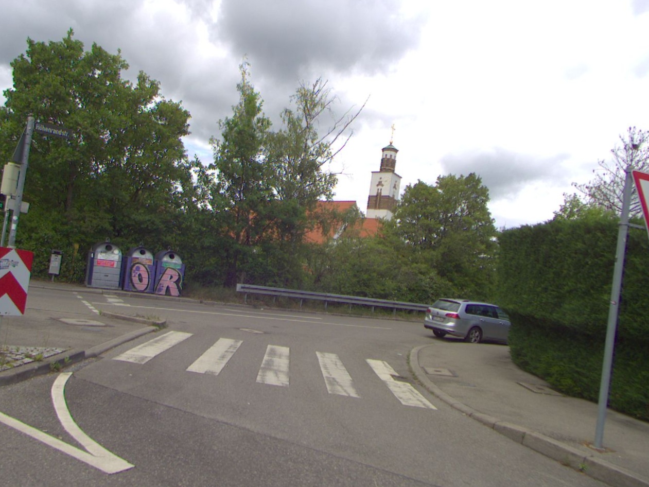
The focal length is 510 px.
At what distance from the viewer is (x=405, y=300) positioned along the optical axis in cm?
2534

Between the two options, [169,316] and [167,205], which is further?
[167,205]

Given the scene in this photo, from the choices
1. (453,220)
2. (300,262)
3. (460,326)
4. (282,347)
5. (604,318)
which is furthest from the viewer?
(453,220)

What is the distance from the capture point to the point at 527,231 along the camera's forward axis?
415 inches

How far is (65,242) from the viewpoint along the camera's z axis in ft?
60.7

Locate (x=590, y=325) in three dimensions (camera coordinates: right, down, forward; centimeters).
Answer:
(427, 128, 866)

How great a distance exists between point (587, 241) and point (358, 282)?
636 inches

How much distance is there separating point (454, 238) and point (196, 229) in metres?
14.3

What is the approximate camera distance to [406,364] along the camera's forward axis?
438 inches

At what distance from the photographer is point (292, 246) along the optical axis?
22401 millimetres

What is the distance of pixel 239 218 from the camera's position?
2168 centimetres

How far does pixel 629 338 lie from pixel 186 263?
16.2 metres

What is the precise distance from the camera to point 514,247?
37.7ft

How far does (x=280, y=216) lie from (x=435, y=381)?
12.9 meters

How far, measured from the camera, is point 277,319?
17.0 m

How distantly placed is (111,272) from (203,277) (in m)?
4.62

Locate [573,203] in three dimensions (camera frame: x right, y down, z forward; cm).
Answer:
(1549, -235, 3375)

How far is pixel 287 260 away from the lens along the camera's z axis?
848 inches

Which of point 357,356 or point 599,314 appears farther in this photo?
point 357,356

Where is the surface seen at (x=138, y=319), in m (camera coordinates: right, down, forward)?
(-4.14, 1.63, 10.88)

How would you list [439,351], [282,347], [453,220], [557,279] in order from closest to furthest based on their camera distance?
1. [557,279]
2. [282,347]
3. [439,351]
4. [453,220]

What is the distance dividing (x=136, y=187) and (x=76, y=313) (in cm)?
990

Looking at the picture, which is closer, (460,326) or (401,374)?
(401,374)
